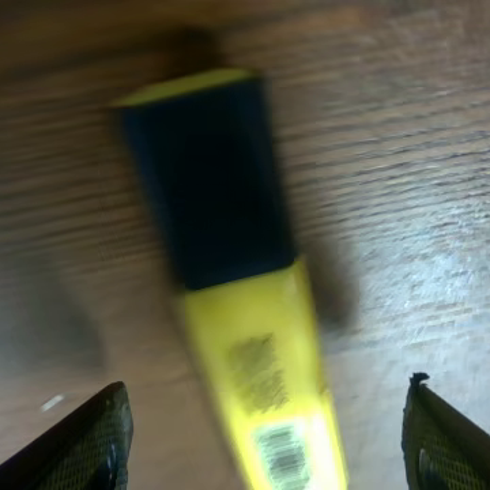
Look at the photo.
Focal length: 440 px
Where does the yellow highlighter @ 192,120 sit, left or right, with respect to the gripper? left
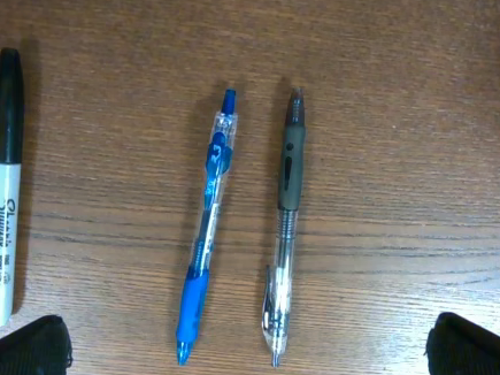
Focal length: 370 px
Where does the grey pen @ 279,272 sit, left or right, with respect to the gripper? right
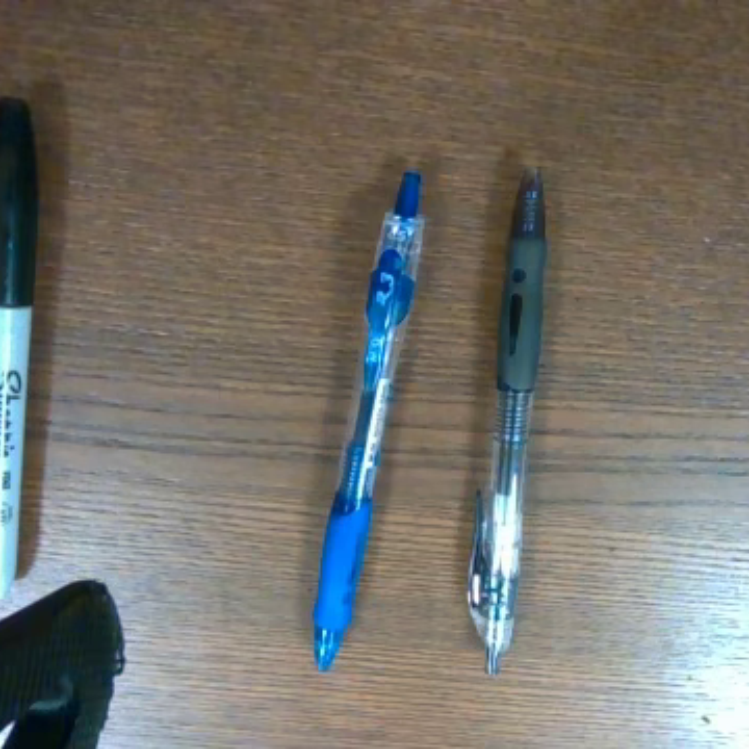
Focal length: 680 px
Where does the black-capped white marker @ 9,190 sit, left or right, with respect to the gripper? left
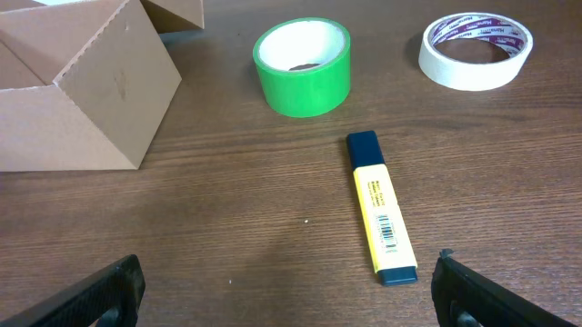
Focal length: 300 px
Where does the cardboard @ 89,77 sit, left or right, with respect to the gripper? left
